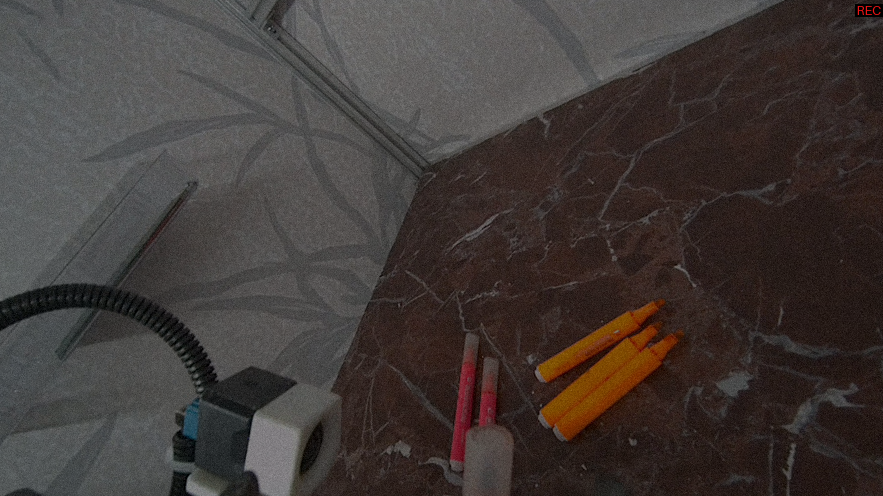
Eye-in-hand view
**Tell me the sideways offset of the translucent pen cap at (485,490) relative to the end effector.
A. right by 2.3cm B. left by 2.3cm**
A

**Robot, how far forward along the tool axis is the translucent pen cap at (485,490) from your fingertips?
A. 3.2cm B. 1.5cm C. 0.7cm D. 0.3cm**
A

